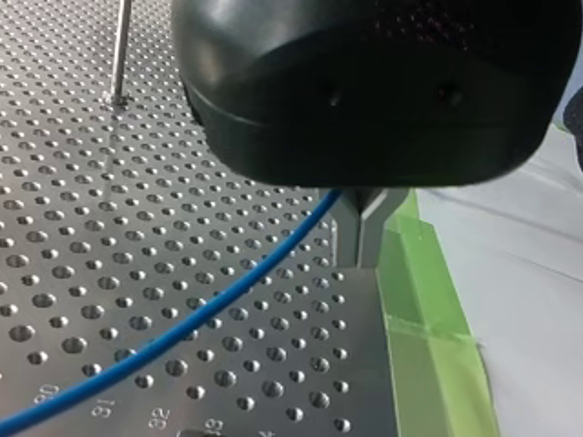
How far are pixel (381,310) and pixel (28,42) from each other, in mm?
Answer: 368
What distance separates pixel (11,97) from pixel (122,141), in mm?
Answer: 79
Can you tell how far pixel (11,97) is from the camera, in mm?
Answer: 378
